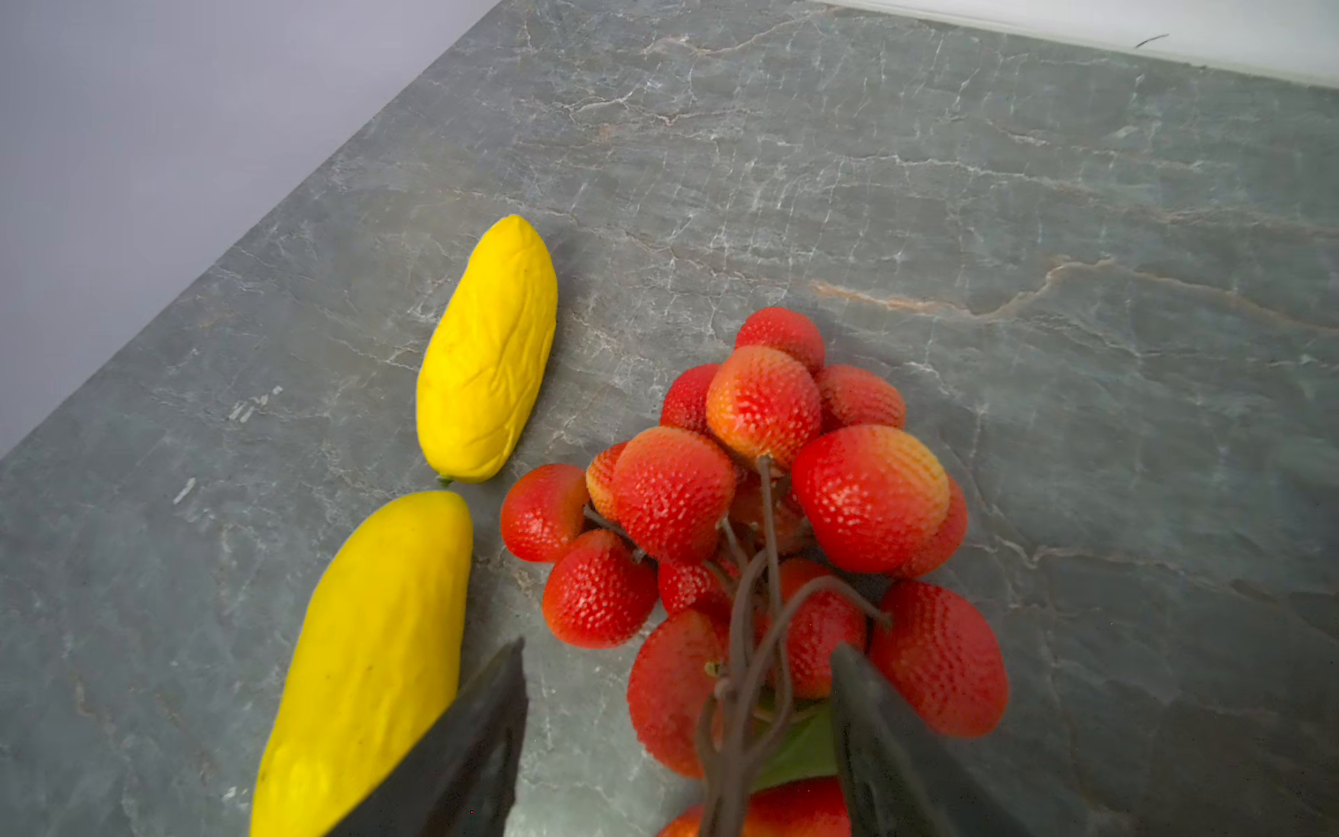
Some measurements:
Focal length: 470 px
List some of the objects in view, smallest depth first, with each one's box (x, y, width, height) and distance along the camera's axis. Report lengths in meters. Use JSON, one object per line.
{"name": "red lychee bunch", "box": [501, 307, 507, 469], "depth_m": 0.142}
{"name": "yellow fruit", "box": [250, 491, 222, 346], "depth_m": 0.159}
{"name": "yellow fruit", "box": [416, 216, 141, 266], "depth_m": 0.205}

